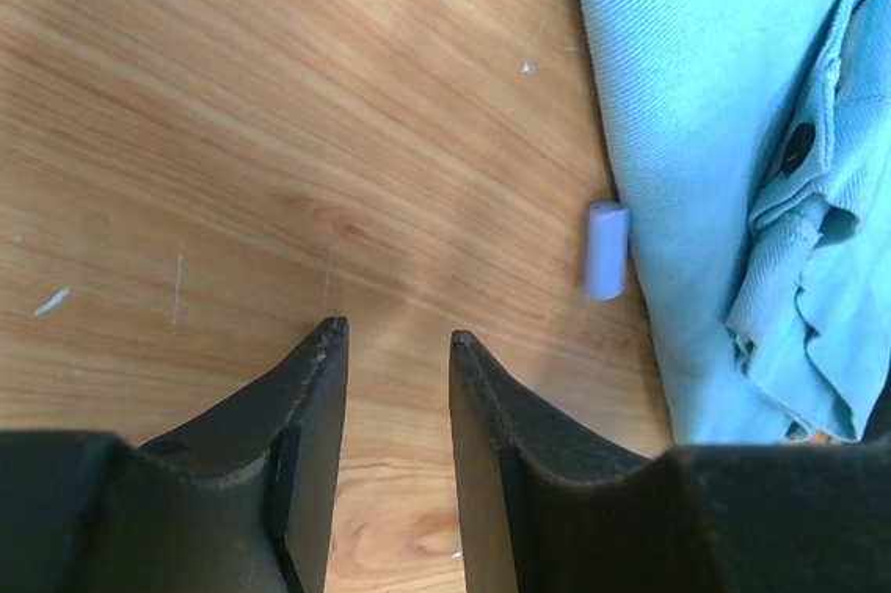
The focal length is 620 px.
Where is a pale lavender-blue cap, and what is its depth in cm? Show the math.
Pixel: (606, 250)
Opposite edges: (585, 251), (628, 251)
Size in pixels = 628 − 585 = 43 px
Physical size ≈ 1.4 cm
Distance = focal length × physical size / size in pixels = 620 × 1.4 / 43 = 20.2 cm
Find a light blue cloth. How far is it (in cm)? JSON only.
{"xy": [734, 118], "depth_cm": 18.7}
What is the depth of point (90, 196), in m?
0.11
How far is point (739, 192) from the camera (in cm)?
20.3
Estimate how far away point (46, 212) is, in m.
0.11
